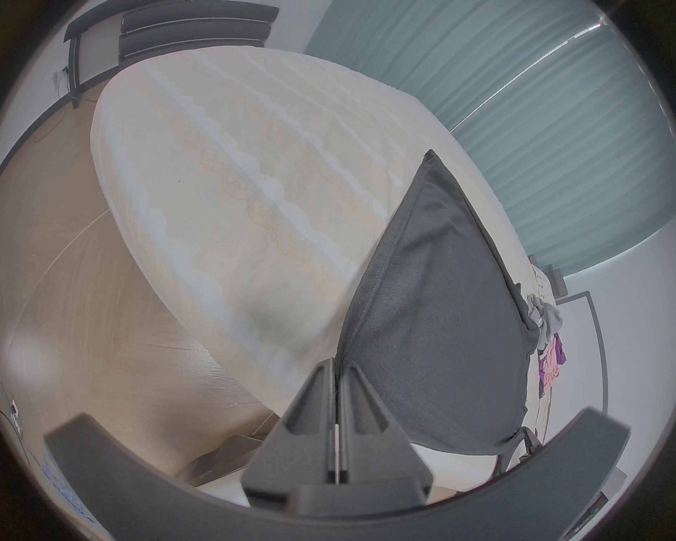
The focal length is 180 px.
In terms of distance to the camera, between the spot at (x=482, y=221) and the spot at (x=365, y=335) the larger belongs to the spot at (x=482, y=221).
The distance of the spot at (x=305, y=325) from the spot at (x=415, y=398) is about 11 centimetres.
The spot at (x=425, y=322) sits 15 centimetres from the camera.
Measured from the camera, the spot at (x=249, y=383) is 10 centimetres away.
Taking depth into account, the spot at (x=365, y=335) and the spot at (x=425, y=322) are 7 centimetres apart.
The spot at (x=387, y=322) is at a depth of 13 centimetres.
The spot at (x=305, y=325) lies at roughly 11 centimetres from the camera.
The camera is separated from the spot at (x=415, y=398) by 12 centimetres.
